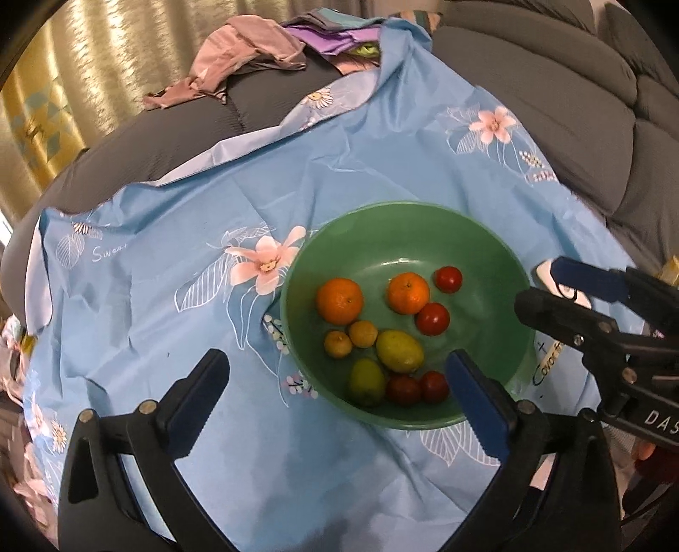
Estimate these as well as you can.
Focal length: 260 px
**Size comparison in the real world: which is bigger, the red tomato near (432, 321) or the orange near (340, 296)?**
The orange

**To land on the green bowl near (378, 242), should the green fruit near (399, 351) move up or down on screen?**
Up

